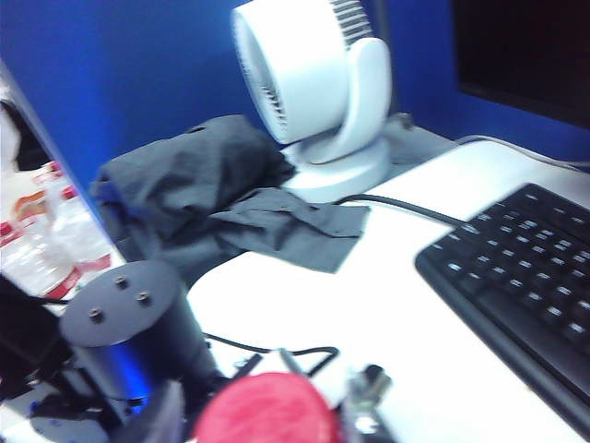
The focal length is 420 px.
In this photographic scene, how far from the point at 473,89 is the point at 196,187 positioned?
1.069ft

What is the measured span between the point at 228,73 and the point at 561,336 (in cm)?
53.2

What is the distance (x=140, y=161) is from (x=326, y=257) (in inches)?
9.78

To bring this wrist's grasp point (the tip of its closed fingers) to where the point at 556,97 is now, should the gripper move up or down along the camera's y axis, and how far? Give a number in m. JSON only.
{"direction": "up", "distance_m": 0.129}

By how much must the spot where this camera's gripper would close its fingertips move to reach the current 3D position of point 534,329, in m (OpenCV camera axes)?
(0.182, 0.044, 0.216)

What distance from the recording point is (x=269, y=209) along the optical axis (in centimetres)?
50.4

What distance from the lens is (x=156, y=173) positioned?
496 mm

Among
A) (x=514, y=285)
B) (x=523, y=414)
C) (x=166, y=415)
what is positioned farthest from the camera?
(x=514, y=285)

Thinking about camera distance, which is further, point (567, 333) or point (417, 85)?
point (417, 85)

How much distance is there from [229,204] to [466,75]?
0.31 meters

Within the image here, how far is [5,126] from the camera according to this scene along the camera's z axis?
2.452 feet

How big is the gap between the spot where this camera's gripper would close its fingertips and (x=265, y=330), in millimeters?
326

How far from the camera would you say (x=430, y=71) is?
637mm

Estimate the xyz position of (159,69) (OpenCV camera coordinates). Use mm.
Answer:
(-195, -209, 586)

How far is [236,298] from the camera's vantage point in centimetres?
46.0

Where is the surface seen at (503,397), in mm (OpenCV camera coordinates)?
(146, 127, 302)

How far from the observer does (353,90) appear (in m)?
0.53

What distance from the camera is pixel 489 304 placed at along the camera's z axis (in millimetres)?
342

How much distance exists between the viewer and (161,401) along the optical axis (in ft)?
0.28

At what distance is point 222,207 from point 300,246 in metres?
0.12

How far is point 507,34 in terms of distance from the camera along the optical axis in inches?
12.86

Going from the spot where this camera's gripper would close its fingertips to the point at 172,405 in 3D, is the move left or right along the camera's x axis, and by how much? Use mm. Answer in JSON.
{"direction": "left", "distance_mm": 19}

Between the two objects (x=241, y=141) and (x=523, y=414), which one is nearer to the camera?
(x=523, y=414)

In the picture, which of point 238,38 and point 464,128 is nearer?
point 238,38

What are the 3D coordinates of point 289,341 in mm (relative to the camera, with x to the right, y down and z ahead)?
(-10, 114, 394)

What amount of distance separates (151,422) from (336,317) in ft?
1.09

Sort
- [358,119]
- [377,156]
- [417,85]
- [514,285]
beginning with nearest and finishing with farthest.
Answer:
[514,285], [358,119], [377,156], [417,85]
